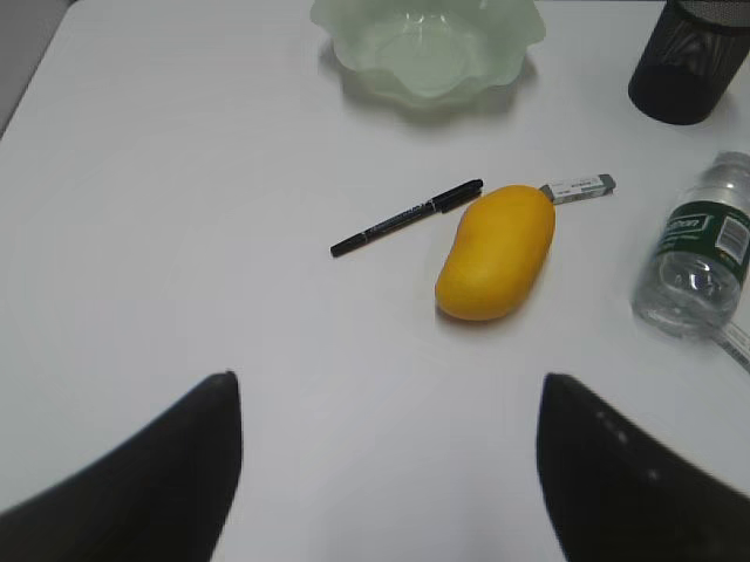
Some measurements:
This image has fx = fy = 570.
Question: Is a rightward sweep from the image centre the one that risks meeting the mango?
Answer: yes

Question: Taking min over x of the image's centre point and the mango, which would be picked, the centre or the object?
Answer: the centre

